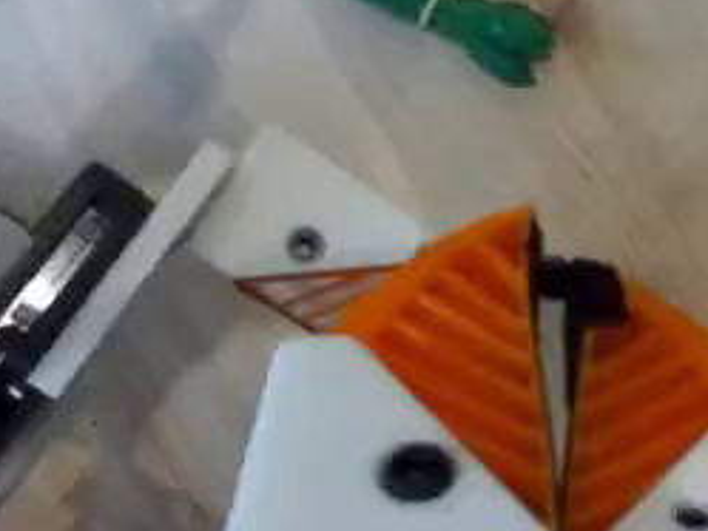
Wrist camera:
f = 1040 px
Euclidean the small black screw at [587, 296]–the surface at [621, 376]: 0.7 in
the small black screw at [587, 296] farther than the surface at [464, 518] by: 1.8 in
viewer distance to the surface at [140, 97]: 18.1 in
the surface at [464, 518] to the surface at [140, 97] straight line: 14.1 in
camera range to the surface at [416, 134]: 18.0 in
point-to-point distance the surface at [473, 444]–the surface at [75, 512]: 13.6 in
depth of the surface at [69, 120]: 18.2 in
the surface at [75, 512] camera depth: 18.1 in
